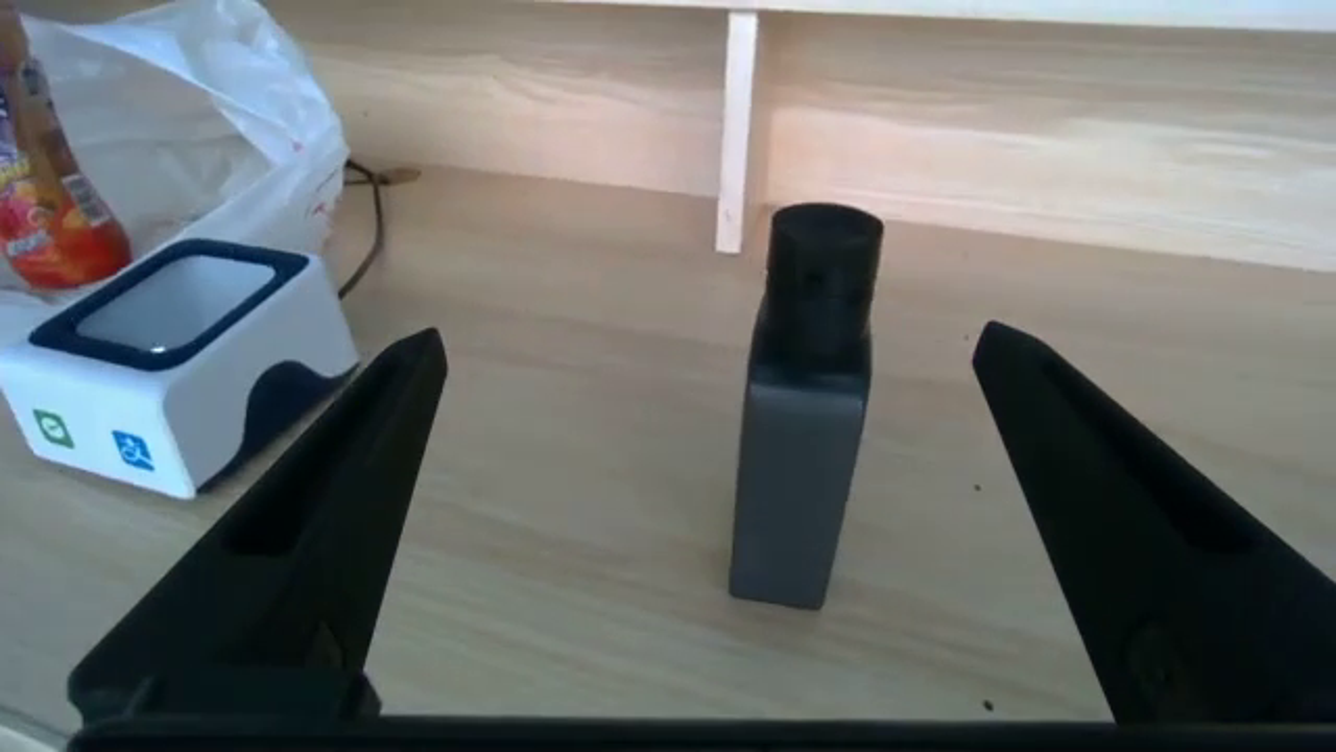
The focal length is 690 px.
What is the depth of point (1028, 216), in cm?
49.1
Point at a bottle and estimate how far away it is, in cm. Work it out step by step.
Position in the image: (800, 481)
Opposite edges: (743, 397), (866, 412)
Size in pixels = sqrt((866 - 743)**2 + (412 - 397)**2) = 124 px
True size ~ 3.4 cm
Distance = focal length * true size / size in pixels = 690 * 3.4 / 124 = 18.9 cm
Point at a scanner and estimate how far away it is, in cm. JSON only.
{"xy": [145, 387], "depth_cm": 27.4}
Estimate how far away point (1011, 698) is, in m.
0.22
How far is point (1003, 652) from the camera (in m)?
0.24
